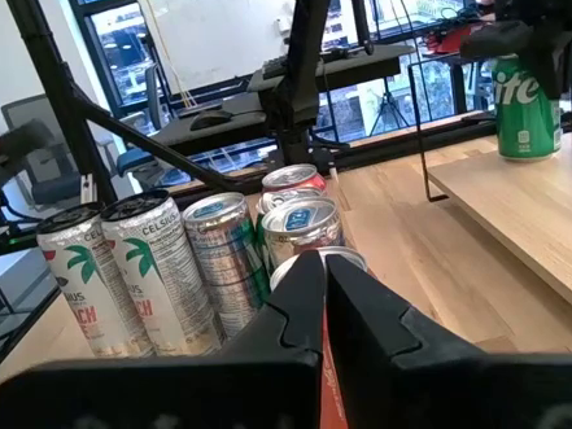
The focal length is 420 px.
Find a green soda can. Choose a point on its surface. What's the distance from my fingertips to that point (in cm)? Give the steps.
Where the fingertips would meet: pixel (333, 267), depth ≈ 10.9 cm
Green soda can: pixel (527, 109), depth ≈ 46.3 cm
Ahead = object depth − fingertip depth = 46.3 − 10.9 = 35.4 cm
Right of the fingertips ≈ 25.0 cm
Down from the fingertips ≈ -11.4 cm
Distance = √(ahead² + right² + down²) = √(35.4² + 25.0² + (-11.4)²) = 44.8 cm
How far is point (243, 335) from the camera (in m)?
0.064
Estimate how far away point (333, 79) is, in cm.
112.7
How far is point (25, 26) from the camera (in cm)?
66.0
